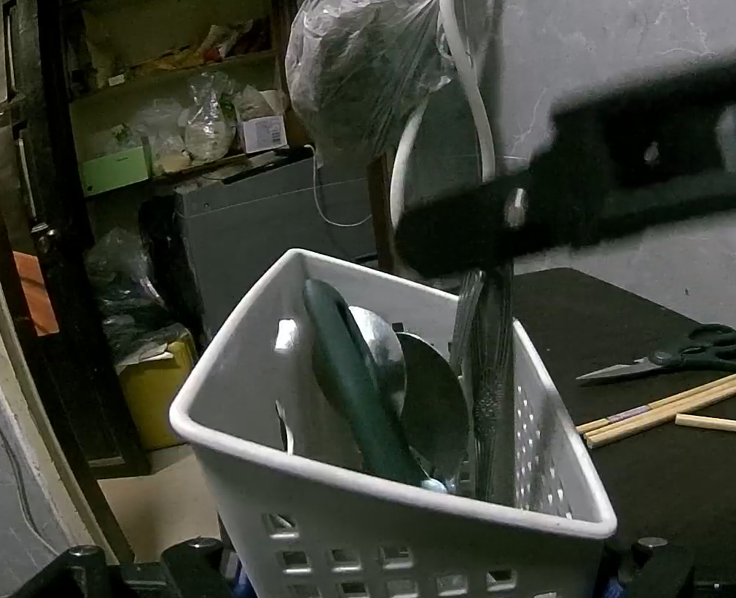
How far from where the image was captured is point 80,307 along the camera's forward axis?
1482 mm

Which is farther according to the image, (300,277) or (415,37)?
(415,37)

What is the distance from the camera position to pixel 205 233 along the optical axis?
1.173 m

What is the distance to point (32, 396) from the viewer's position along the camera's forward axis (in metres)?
0.810

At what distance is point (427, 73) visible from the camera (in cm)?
70.7

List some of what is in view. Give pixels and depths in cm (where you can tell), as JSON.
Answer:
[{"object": "green-handled utensil", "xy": [356, 395]}, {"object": "white perforated basket", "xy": [386, 485]}, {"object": "metal spoon", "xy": [433, 395]}, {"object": "plastic bag", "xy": [364, 81], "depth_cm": 67.0}, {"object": "black table", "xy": [713, 489], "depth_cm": 27.0}]

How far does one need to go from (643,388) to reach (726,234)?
0.193m

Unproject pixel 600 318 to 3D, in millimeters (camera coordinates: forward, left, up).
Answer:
(533, -243, -16)

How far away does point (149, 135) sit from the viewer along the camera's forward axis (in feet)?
6.119

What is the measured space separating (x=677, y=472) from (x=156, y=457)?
172.7 cm

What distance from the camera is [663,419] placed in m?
0.341

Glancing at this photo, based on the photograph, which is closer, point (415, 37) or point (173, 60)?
point (415, 37)

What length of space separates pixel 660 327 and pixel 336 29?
19.92 inches

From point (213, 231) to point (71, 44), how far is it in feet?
3.957

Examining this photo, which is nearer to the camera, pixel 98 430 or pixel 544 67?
pixel 544 67

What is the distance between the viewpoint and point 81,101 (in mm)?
1730

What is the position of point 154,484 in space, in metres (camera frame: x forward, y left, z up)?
(1.569, 0.697, -0.562)

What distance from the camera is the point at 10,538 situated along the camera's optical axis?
80.4cm
